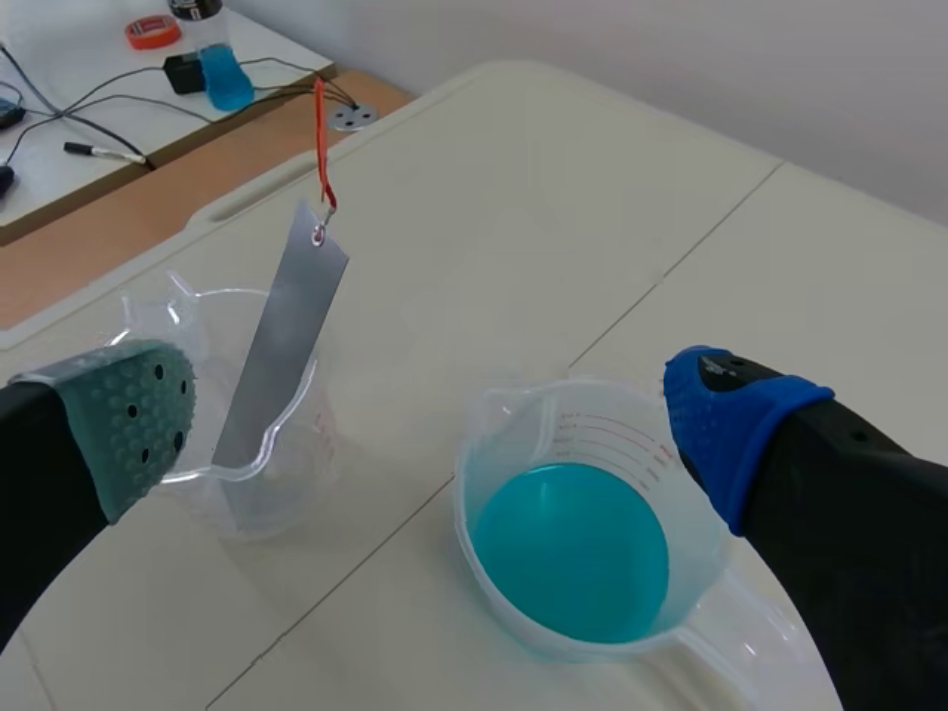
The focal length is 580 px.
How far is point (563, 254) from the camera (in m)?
0.370
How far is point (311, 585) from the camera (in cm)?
25.5
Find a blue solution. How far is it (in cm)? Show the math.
Pixel: (568, 539)
Endpoints: (487, 505), (664, 593)
Apparent size = √((664 − 487)² + (593 − 505)²) = 198 px
True size ≈ 7.7 cm
Depth = focal length × true size / apparent size = 580 × 7.7 / 198 = 22.6 cm
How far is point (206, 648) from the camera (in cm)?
24.2
